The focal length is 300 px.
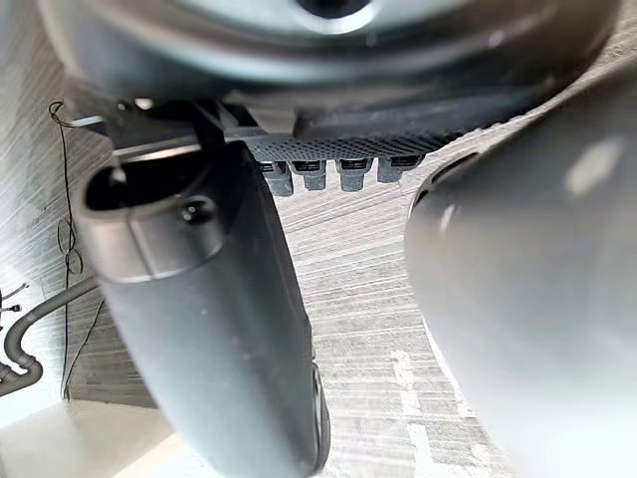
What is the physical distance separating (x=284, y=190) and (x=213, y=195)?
0.087m

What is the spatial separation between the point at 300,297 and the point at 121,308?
4.2 cm

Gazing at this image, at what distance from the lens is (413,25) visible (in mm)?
42

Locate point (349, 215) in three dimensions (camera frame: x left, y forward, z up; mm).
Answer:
(-57, 693, 65)

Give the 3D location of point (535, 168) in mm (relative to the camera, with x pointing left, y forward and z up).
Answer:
(-105, 150, 38)

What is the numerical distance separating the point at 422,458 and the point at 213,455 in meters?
0.797

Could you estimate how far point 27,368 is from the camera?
906mm

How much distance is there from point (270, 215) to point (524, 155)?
153 millimetres

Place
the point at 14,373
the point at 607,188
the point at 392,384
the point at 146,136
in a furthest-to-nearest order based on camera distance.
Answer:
the point at 14,373 > the point at 392,384 > the point at 607,188 > the point at 146,136

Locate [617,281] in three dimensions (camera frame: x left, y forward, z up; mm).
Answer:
(-122, 125, -15)

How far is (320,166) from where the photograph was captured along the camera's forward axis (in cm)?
11.5

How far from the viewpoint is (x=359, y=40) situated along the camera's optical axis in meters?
0.044

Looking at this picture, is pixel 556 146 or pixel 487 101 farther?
pixel 556 146

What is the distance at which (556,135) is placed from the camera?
0.141 m

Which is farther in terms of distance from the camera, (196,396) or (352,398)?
(352,398)

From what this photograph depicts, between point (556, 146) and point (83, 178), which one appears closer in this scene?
point (556, 146)

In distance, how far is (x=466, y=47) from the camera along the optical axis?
0.045 meters

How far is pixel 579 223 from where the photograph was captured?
0.440 feet

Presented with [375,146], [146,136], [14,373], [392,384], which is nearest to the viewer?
[146,136]

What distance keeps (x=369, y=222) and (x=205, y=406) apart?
0.628 m

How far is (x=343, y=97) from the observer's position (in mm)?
52

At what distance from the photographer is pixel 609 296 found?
0.128m

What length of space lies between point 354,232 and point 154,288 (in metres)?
0.650
